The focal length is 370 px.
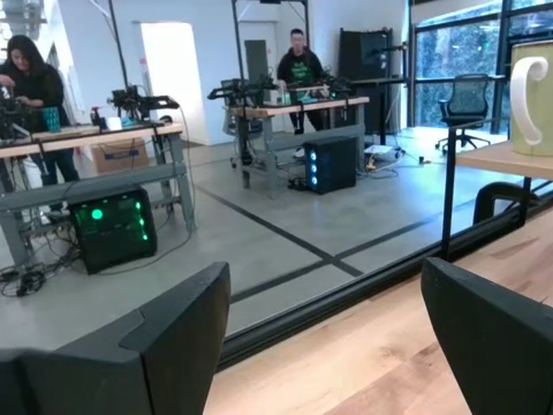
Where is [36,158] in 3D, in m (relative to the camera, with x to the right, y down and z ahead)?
(-1.593, -0.324, 2.520)

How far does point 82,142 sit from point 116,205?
0.446 m

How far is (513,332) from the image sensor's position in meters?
0.066

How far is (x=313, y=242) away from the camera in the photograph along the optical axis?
2.459 meters

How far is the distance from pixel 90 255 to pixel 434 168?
10.712 feet

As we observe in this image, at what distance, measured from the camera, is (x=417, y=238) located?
2.382m

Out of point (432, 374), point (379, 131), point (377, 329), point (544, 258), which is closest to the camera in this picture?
point (432, 374)

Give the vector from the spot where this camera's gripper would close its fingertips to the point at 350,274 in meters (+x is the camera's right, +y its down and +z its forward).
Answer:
(0.391, 0.346, 1.902)

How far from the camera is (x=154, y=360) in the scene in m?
0.063

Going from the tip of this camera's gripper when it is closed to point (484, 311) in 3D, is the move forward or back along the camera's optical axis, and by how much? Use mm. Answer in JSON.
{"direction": "back", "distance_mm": 34}

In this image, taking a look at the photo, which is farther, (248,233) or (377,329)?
(248,233)

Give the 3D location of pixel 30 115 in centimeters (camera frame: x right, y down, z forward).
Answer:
(-157.5, -58.7, 243.6)

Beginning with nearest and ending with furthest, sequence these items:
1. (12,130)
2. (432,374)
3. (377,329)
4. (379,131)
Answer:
(432,374), (377,329), (12,130), (379,131)

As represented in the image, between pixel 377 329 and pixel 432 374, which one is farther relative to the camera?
pixel 377 329

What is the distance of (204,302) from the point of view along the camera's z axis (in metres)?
0.085

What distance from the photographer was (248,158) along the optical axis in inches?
148.87

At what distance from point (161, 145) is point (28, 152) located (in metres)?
0.864

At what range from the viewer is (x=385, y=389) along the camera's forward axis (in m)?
0.300

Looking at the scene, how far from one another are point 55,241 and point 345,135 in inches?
98.75

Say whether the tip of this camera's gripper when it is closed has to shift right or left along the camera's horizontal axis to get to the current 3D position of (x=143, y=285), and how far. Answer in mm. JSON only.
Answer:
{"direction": "left", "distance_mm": 780}

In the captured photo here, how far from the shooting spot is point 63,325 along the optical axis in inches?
74.06

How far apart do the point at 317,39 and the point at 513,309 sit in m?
4.779

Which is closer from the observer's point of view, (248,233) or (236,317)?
(236,317)

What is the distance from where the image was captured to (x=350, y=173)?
3473 mm

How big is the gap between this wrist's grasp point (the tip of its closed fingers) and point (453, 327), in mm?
37

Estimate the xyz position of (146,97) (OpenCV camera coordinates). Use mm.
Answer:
(-987, -840, 2889)

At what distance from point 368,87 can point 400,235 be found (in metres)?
1.878
